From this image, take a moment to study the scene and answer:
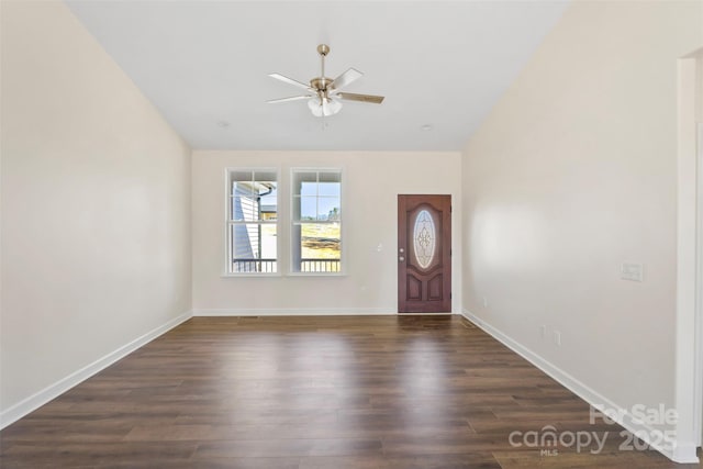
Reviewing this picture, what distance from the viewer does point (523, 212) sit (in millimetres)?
3645

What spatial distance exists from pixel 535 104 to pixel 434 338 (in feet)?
9.76

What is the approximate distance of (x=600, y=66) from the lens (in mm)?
2514

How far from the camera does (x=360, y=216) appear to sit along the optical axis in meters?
5.65

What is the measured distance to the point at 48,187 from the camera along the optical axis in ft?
8.82

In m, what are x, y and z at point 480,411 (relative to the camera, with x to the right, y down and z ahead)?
(0.98, 1.35, 2.49)

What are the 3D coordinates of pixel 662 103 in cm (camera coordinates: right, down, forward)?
(194, -82, 203)

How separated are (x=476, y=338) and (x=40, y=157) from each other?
4868 mm

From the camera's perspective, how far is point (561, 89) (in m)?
2.97

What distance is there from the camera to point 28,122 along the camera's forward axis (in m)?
2.49

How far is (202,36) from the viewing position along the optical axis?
10.7 ft

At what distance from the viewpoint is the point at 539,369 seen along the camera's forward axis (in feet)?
10.7

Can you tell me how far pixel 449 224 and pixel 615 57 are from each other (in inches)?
138

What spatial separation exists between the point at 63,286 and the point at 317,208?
361 centimetres

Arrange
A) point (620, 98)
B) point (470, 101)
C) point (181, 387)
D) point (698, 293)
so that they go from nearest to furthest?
point (698, 293), point (620, 98), point (181, 387), point (470, 101)

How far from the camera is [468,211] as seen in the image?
5.35m

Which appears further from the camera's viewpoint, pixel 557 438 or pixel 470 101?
pixel 470 101

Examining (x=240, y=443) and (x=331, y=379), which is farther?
(x=331, y=379)

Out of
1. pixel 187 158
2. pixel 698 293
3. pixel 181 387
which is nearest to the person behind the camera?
pixel 698 293

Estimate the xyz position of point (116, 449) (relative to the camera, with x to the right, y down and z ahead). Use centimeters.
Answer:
(-149, 137, 207)

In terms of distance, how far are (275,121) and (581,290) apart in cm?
416

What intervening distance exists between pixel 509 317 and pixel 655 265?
2.07 m
